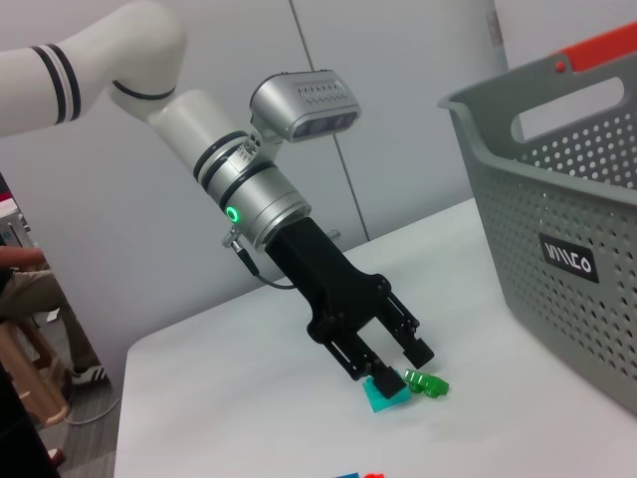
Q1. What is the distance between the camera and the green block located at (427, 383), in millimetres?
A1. Approximately 466 mm.

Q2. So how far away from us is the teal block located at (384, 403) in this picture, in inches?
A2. It's 18.7 in away.

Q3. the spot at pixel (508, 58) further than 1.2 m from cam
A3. no

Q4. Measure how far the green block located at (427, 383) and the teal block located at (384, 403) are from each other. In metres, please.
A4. Roughly 0.038 m in a straight line.

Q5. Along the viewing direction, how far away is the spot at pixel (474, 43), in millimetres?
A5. Roughly 837 mm from the viewpoint.

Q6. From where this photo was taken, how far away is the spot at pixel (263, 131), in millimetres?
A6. Its depth is about 485 mm.

